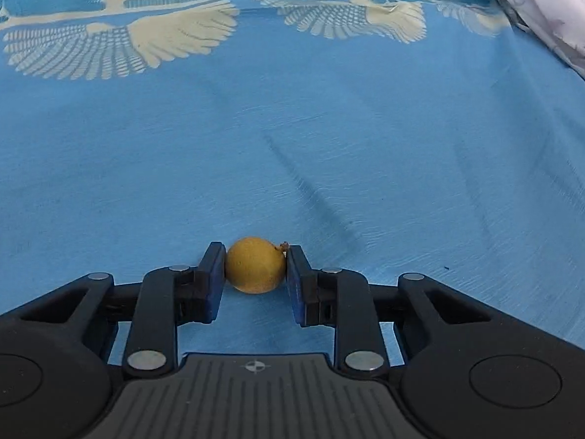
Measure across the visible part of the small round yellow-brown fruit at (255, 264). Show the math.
Actual size: about 2.1 cm
Edges: (254, 294), (256, 237)
Apparent size = sqrt((256 - 254)^2 + (294 - 237)^2) = 57 px
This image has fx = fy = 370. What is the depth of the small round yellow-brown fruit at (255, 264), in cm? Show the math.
Distance from the camera = focal length * actual size / apparent size = 370 * 2.1 / 57 = 13.6 cm
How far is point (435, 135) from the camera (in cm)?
24.0
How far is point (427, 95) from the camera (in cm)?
28.8
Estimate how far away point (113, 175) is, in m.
0.192
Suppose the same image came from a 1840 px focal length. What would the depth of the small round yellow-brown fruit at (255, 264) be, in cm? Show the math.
Distance from the camera = focal length * actual size / apparent size = 1840 * 2.1 / 57 = 67.8 cm
